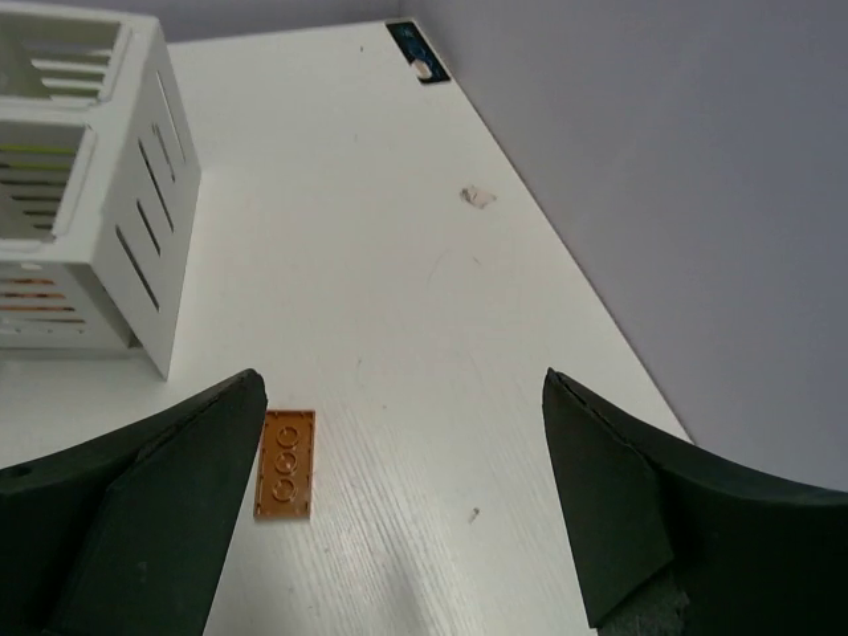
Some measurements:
1. A puck slides from the white container at (98,159) horizontally toward the left border of the image. Will it go over the image's central vertical line?
no
2. If this photo were printed and then turned round through a half circle, which side would the white container at (98,159) be on, right or left?
right
